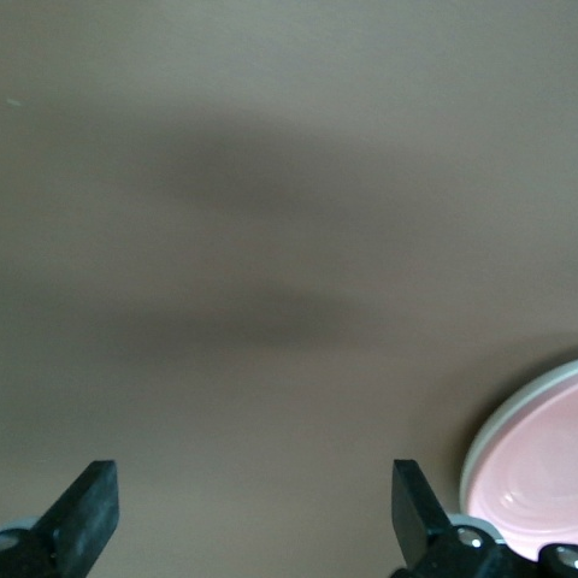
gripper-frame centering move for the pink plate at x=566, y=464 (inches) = right by 8.6 / down by 3.1
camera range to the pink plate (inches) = 13.4
